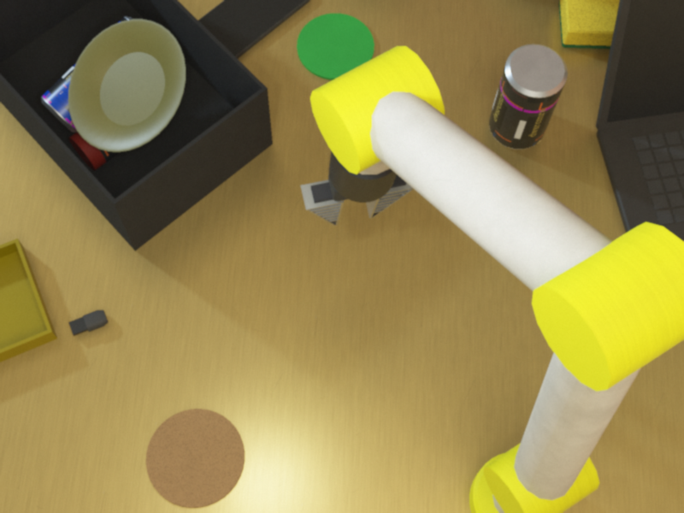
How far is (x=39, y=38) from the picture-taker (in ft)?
3.951

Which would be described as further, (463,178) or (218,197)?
(218,197)

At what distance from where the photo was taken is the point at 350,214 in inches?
44.34

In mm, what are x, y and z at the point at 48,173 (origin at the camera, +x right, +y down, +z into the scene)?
(-333, -93, 1139)

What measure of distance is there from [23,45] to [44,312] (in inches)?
13.73

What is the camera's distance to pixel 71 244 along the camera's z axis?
1.106 meters

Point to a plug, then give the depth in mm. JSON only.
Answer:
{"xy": [89, 322], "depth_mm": 1059}

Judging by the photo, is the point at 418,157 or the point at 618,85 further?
the point at 618,85

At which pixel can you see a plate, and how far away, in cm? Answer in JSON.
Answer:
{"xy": [126, 85], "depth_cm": 106.6}

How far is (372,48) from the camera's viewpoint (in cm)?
120.6

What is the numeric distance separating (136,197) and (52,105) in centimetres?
15.7

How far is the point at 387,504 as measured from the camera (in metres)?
1.005

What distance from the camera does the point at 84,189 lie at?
1098 mm

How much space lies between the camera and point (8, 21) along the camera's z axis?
45.25 inches

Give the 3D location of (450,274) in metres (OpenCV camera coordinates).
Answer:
(0.118, 0.020, 1.100)

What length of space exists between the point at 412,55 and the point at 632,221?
491 millimetres

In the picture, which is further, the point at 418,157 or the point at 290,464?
the point at 290,464

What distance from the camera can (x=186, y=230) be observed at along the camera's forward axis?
1.115m

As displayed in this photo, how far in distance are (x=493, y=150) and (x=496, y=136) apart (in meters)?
0.016
